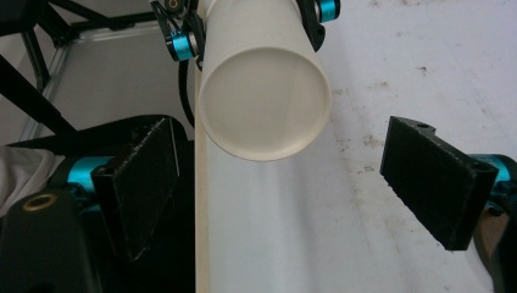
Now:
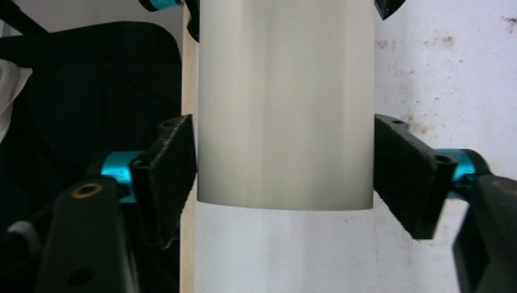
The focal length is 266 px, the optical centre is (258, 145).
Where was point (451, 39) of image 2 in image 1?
[386, 83]
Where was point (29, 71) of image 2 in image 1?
[63, 156]
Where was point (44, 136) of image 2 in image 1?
hidden
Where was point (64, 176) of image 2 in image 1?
hidden
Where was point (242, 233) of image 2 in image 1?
[250, 244]
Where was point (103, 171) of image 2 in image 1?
on the gripper
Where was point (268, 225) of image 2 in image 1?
[272, 233]
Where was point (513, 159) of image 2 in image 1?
hidden
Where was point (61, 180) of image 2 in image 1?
hidden
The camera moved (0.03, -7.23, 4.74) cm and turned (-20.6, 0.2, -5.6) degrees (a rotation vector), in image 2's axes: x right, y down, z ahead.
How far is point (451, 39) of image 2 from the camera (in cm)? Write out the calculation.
Same point in image 1: (386, 83)
Lens distortion: small
Corrected for the turn = (386, 83) rotated by (20.6, -0.2, 5.6) degrees = (417, -16)
Shift in y = -16 - 39 = -55 px
Pixels from centre = -16 - 145 = -161 px
Depth = (focal length * move down - pixels from centre * move ahead) / shift = (266 * (-7.23) - (-161) * 4.74) / (-55) = (-1923.18 - (-763.14)) / (-55) = -1160.04 / (-55) = 21.1 cm
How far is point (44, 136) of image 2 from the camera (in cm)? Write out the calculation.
Same point in image 1: hidden, so can't triangulate
Depth ≈ 37.9 cm
